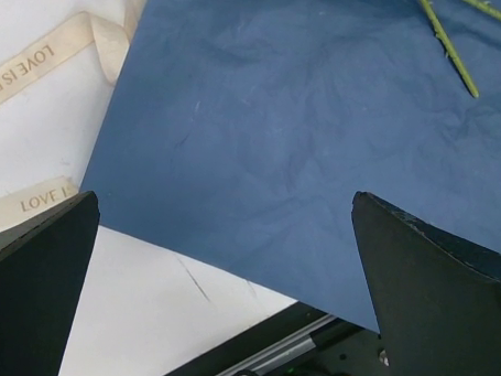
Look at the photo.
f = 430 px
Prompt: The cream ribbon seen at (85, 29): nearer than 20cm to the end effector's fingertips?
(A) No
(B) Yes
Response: A

